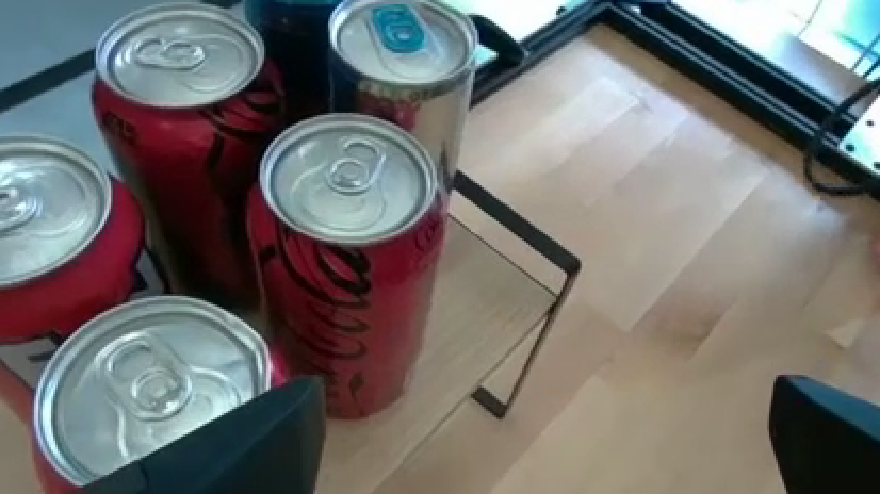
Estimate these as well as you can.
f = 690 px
Only counting the approach direction, the red canned beverage located at (24, 256) is forward of the fingertip plane by 78 millimeters.
Along the gripper's pointing direction, the red can located at (165, 363) lies ahead of the fingertips by 59 millimeters.
The sideways correction needed to align the end effector with the red can located at (165, 363) is 89 millimeters left.
To be in line with the red canned beverage located at (24, 256), the fingertips should slide 132 millimeters left.
